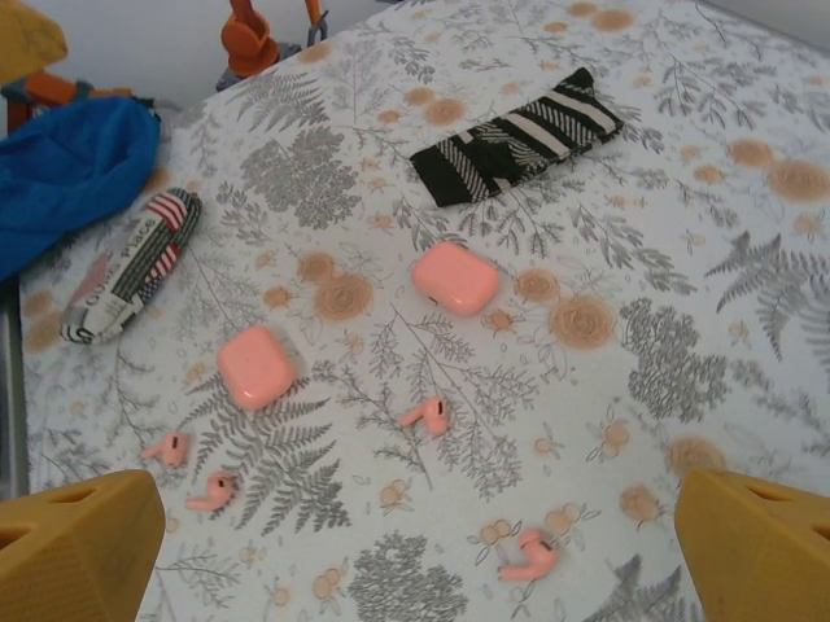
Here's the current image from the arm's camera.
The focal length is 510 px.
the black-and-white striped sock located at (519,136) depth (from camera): 43.1 centimetres
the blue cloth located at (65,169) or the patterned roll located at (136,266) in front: the patterned roll
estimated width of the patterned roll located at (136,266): 4.4 centimetres
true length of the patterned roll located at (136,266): 15.8 centimetres
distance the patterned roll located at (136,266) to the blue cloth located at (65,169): 23.2 centimetres
